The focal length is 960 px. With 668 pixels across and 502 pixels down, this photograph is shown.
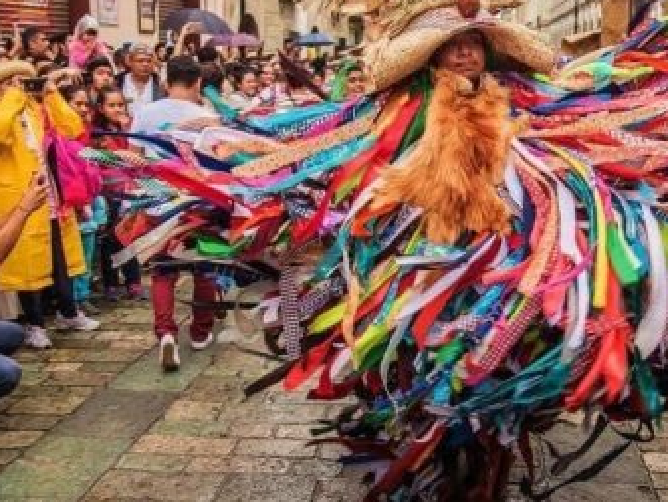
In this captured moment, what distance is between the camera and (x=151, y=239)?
9.93ft

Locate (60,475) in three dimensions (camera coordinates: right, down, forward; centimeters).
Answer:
(-103, 85, 380)

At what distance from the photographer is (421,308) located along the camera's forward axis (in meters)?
2.55

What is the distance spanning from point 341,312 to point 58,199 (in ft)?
10.9

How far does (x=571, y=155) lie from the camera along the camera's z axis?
8.87ft

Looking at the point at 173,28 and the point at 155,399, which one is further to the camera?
the point at 173,28

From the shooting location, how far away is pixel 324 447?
401 cm

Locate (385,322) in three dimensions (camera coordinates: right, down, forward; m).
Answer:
(0.14, 0.19, 2.59)

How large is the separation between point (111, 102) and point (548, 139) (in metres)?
4.03

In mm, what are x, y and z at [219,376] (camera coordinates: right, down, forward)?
(-581, 637, 5017)

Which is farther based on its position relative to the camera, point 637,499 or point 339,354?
point 637,499

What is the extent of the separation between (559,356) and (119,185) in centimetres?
165

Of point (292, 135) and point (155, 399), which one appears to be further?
point (155, 399)

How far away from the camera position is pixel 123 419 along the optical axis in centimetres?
440

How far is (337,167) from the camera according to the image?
9.55ft

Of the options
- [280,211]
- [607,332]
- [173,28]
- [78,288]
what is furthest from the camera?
[173,28]

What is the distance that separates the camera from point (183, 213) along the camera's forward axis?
3.02m

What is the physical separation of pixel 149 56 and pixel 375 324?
5238mm

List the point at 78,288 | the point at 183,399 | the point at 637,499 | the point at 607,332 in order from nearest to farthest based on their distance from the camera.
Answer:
the point at 607,332 → the point at 637,499 → the point at 183,399 → the point at 78,288

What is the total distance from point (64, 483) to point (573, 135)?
229 centimetres

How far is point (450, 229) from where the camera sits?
256 centimetres

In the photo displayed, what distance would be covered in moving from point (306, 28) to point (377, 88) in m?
18.9

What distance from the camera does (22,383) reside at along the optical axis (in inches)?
195
